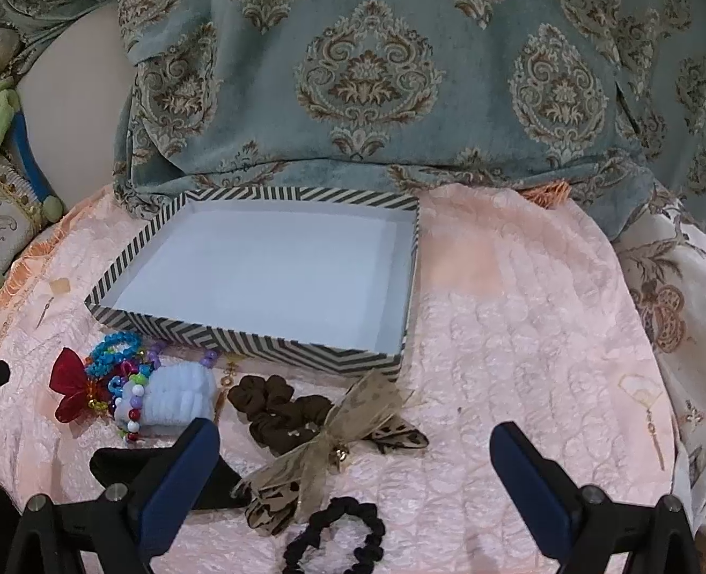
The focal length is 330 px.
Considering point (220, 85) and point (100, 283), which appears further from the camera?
point (220, 85)

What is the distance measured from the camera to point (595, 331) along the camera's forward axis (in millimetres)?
270

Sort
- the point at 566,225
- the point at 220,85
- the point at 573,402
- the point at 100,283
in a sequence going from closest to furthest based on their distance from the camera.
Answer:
the point at 573,402, the point at 100,283, the point at 566,225, the point at 220,85

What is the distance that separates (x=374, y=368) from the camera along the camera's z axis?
0.745ft

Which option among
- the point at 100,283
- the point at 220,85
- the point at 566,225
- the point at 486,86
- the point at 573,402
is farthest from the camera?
the point at 220,85

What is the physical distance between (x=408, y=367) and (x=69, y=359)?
314 millimetres

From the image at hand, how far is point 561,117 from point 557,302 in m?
0.326

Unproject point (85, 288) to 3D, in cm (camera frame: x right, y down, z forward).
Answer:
(-38.1, -1.2, 35.5)

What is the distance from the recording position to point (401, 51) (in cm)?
38.5

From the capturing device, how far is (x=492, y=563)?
13.4 cm

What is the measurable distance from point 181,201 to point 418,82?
376mm

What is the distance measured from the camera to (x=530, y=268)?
13.30 inches

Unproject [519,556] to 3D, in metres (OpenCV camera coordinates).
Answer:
(0.107, 0.164, 0.134)

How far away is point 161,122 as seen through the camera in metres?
0.433

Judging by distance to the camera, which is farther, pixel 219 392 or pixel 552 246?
pixel 552 246

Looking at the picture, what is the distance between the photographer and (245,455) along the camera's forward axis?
199 millimetres

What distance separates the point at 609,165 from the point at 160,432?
2.343ft

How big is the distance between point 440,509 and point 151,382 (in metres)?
0.224

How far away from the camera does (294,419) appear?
0.685 ft

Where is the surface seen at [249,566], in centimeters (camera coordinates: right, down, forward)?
(-6.4, 16.6, 13.8)

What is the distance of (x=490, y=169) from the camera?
17.19 inches

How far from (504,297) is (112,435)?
38.8 centimetres
